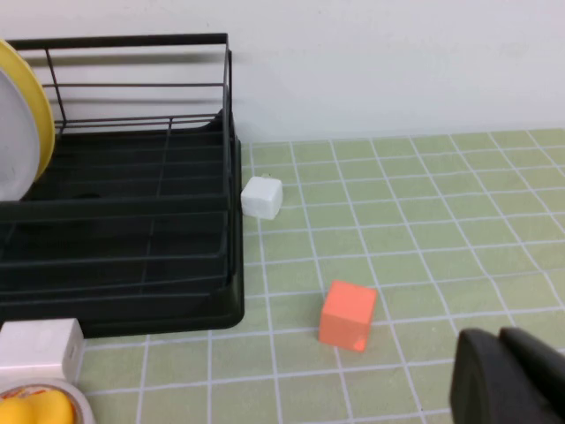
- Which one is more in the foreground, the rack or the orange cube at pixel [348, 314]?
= orange cube
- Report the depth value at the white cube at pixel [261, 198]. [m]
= 0.545
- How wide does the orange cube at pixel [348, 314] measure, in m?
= 0.038
